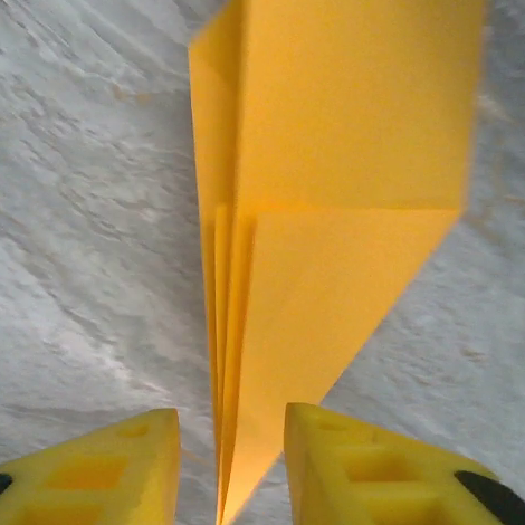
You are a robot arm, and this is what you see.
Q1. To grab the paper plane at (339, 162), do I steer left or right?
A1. Right

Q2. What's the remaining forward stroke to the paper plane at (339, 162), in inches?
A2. 3.1 in

